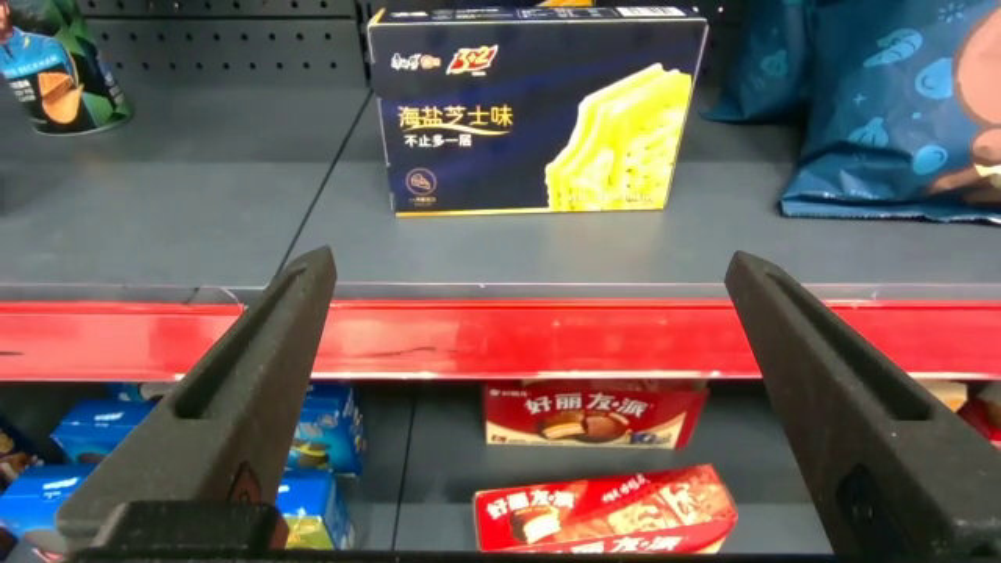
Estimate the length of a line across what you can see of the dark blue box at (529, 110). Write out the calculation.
Actual size ≈ 17.5 cm
Endpoints: (381, 114), (689, 106)
Size in pixels = √((689 − 381)² + (114 − 106)²) = 308 px
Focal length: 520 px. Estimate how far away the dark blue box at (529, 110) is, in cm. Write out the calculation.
Depth = focal length × actual size / size in pixels = 520 × 17.5 / 308 = 29.5 cm
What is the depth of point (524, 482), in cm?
62.9
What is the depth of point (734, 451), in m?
0.66
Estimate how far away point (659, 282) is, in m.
0.26
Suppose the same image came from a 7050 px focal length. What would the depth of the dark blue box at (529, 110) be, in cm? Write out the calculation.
Depth = focal length × actual size / size in pixels = 7050 × 17.5 / 308 = 400.6 cm
